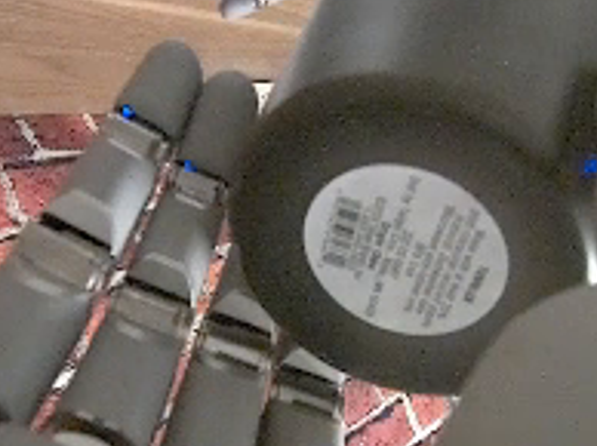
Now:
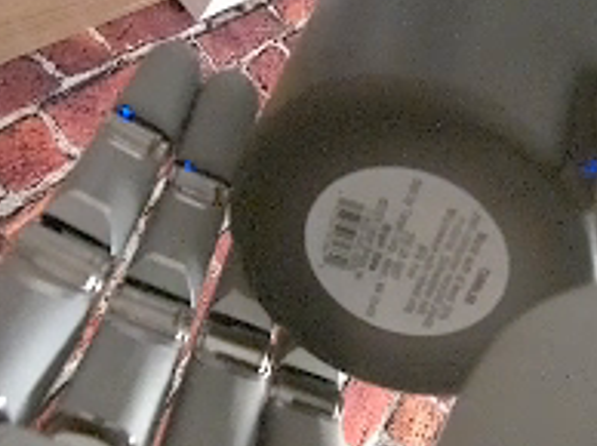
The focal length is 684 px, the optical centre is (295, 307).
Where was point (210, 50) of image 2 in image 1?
hidden
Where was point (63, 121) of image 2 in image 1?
[21, 186]
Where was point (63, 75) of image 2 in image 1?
[39, 145]
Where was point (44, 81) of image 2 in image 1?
[18, 144]
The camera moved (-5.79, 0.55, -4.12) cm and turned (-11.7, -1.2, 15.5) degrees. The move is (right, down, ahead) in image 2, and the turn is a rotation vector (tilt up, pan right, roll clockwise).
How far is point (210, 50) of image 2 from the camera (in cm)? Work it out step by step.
In image 1: hidden, so can't triangulate
Depth by eye ≈ 91.7 cm
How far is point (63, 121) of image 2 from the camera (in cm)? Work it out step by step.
In image 1: (21, 186)
Lens distortion: small, but non-square pixels can throw off triangulation
Depth by eye ≈ 70.3 cm
